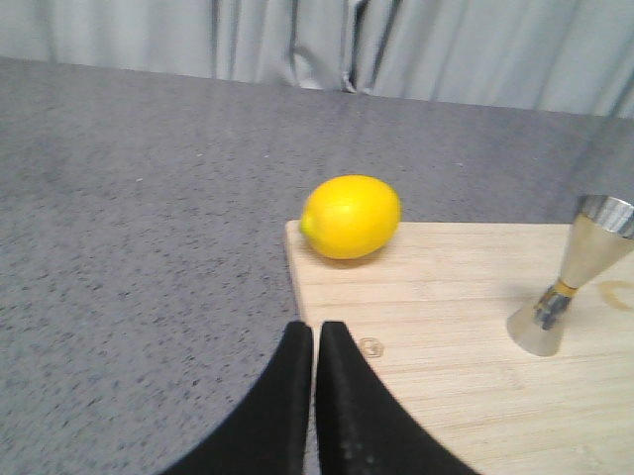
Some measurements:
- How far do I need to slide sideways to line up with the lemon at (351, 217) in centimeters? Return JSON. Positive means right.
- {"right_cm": 2.9}
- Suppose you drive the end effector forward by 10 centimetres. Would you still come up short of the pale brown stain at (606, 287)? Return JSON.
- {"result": true}
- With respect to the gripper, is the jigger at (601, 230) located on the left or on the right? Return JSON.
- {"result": "right"}
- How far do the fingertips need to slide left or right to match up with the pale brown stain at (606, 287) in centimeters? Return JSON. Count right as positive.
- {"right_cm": 26.3}
